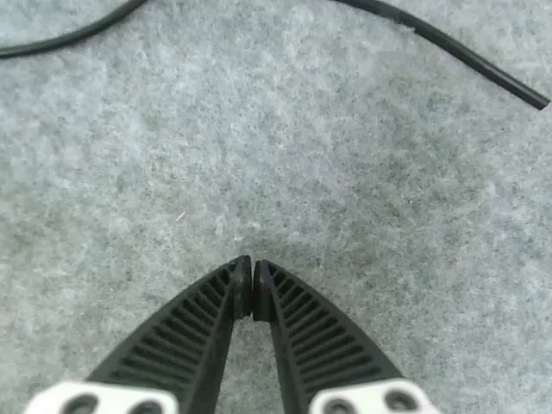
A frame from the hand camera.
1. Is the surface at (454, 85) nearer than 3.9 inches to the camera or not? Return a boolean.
false
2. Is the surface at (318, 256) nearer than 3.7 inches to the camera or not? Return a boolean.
false
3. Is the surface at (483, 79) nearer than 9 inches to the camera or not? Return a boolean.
true
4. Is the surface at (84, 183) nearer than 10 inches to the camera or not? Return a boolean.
true
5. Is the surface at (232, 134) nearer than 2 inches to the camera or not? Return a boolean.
false
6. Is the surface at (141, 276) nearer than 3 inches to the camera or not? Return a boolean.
false
